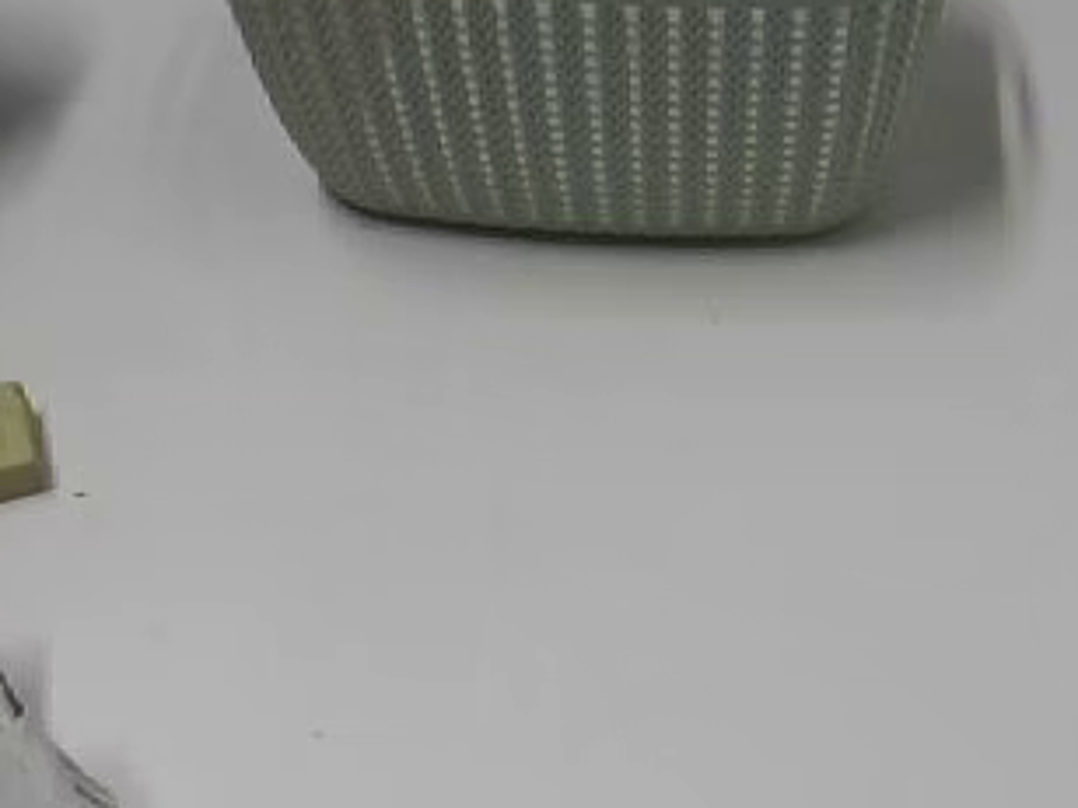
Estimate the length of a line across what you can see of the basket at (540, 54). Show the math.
True size ≈ 18.1 cm
Edges: (253, 57), (922, 57)
Size in the image = 922 - 253 = 669 px
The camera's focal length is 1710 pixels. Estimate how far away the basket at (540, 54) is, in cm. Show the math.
Distance = focal length · true size / size in the image = 1710 · 18.1 / 669 = 46.3 cm
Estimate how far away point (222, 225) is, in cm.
51.1
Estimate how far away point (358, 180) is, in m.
0.500
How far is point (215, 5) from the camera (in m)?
0.581
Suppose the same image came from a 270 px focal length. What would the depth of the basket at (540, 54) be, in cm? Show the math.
Distance = focal length · true size / size in the image = 270 · 18.1 / 669 = 7.3 cm
